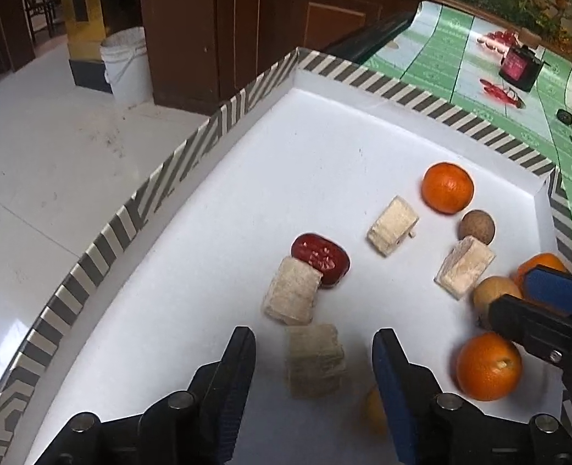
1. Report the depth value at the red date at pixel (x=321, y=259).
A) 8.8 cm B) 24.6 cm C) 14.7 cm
C)
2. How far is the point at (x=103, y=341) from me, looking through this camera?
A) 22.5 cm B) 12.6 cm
B)
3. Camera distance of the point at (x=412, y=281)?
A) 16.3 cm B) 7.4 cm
A)
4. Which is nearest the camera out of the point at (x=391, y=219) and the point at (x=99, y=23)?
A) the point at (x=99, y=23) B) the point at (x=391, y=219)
B)
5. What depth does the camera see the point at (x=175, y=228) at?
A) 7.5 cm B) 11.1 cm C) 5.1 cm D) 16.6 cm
D)
